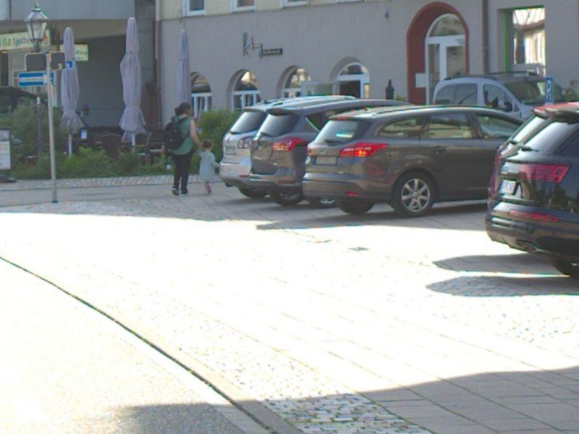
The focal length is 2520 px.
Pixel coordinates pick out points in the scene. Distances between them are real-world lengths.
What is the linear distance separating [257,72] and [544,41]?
8.01 metres

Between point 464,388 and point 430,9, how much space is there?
46.8 meters

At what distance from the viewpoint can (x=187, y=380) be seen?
15.6 meters

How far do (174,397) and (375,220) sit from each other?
19710 millimetres

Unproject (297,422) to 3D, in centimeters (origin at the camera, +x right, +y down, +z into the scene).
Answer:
(4, 108, 1337)

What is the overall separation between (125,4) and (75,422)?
59021 millimetres

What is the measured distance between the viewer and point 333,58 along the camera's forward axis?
212ft

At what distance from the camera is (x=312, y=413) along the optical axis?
13800 millimetres

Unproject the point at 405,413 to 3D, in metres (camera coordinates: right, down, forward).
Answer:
(0.62, 1.05, 13.67)

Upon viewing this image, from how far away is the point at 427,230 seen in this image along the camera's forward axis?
3209cm

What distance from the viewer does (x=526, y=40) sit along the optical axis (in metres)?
58.6

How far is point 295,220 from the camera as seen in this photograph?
114ft

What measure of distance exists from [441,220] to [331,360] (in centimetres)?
1702

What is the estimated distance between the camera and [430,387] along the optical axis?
48.7ft

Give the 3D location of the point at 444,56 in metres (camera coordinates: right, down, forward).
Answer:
(3.75, -3.87, 61.20)

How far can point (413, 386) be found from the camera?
48.7 ft

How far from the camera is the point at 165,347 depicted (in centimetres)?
1793
